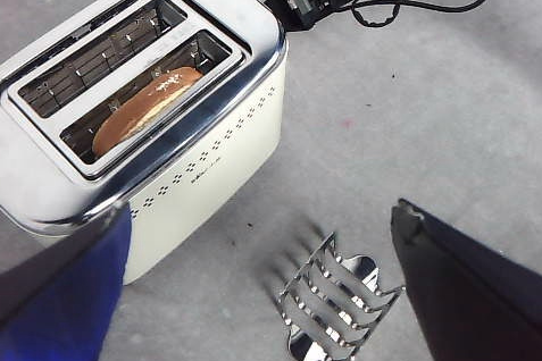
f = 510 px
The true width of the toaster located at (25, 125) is 10 inches.
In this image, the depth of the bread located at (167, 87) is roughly 15 inches.
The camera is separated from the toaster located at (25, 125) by 15 inches.
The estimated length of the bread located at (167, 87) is 4 inches.
